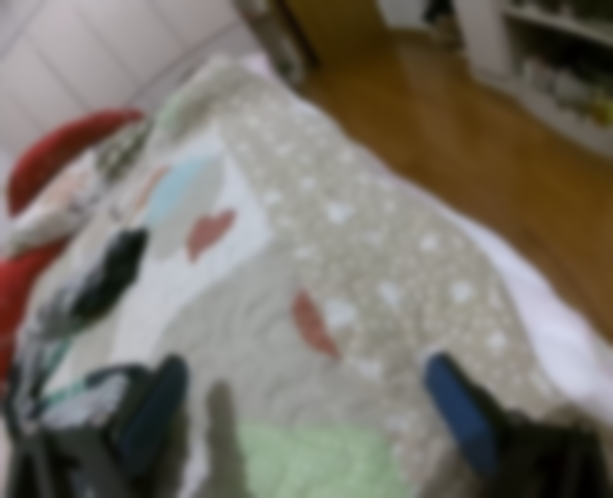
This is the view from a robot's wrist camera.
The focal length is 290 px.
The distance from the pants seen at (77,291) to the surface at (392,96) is 1.579 meters.
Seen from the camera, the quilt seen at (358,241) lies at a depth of 0.143 meters.
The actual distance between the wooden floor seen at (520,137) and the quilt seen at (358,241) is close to 1.077 meters.
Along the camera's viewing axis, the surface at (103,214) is 0.437 meters out.
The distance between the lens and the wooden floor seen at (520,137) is 0.780 meters.
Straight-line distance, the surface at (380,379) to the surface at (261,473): 0.059 meters.
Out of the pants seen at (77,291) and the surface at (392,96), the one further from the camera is the surface at (392,96).
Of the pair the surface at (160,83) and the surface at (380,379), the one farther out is the surface at (160,83).
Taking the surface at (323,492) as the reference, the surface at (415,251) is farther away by 0.058 meters.
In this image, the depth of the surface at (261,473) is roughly 0.082 meters.
